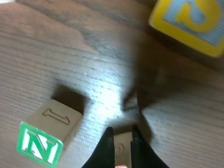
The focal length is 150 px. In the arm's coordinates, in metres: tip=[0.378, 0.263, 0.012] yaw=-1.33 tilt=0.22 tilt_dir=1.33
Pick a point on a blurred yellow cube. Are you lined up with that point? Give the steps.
Blurred yellow cube: at (203, 21)
Going straight down, the gripper lands at: (123, 121)
Offset right in the image ≈ 0.034 m
Offset up in the image ≈ 0.067 m
Image right, in the arm's axes = (cos(yaw), sin(yaw)) = (cos(-1.33), sin(-1.33)) = (0.238, -0.971)
Image up, in the arm's axes = (-sin(yaw), cos(yaw)) = (0.971, 0.238)
Move = offset right · image right + offset up · image up = 0.034 · (0.238, -0.971) + 0.067 · (0.971, 0.238) = (0.073, -0.017) m
Target = tip + move = (0.378, 0.263) + (0.073, -0.017) = (0.451, 0.246) m
Length of the move = √(0.073² + (-0.017)²) = 0.075 m
Lined up (within 0.02 m)? 0.075 ≥ 0.02, so no
